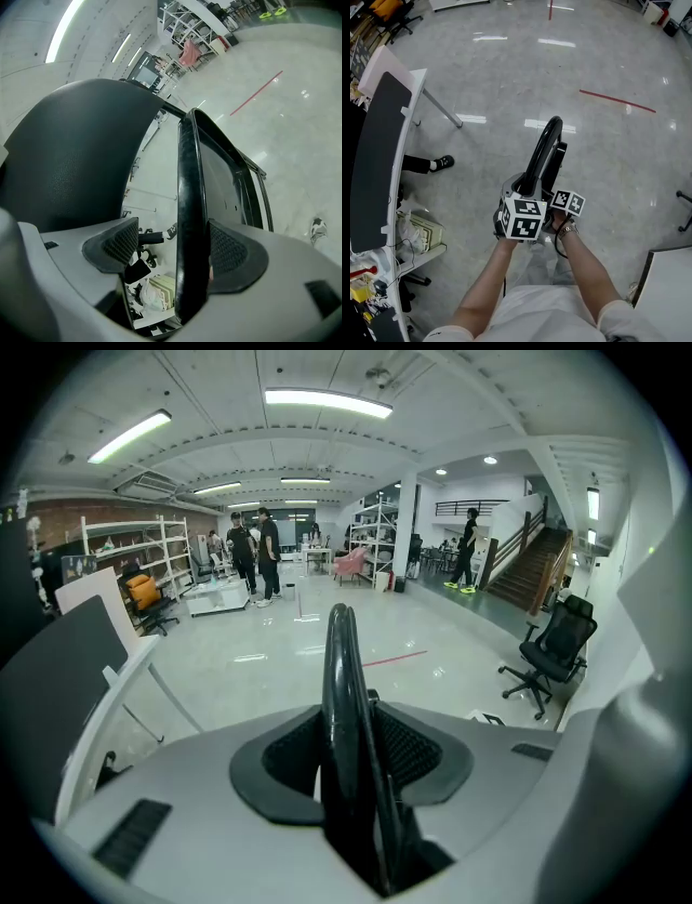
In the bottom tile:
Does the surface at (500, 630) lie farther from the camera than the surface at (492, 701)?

Yes.

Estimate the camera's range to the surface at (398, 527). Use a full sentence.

The surface at (398, 527) is at a depth of 318 cm.

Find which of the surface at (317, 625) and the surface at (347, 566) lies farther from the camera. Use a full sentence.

Comparing the surface at (317, 625) with the surface at (347, 566), the object at greater depth is the surface at (347, 566).

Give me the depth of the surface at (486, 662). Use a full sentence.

The surface at (486, 662) is at a depth of 154 cm.

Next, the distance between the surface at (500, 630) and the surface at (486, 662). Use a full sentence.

The actual distance between the surface at (500, 630) and the surface at (486, 662) is close to 56 cm.

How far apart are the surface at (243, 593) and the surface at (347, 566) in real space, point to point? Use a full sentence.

The distance separating the surface at (243, 593) and the surface at (347, 566) is roughly 231 cm.

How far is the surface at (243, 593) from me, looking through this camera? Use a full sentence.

From the lens, the surface at (243, 593) is about 249 cm away.

